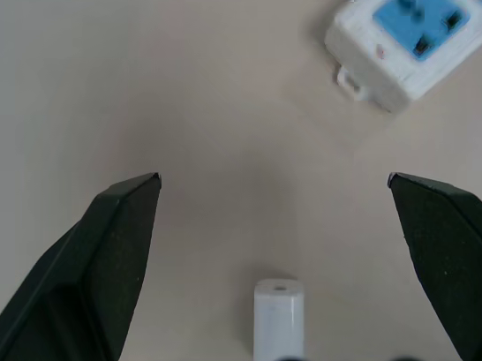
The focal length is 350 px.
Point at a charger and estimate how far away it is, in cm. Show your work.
Pixel: (276, 320)
Endpoints: (253, 323), (304, 323)
Span in the image = 304 - 253 = 51 px
Real span ~ 2.4 cm
Depth = focal length * real span / span in the image = 350 * 2.4 / 51 = 16.5 cm
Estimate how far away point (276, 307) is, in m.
0.163
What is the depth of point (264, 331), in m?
0.165
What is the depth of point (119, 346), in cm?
7.1
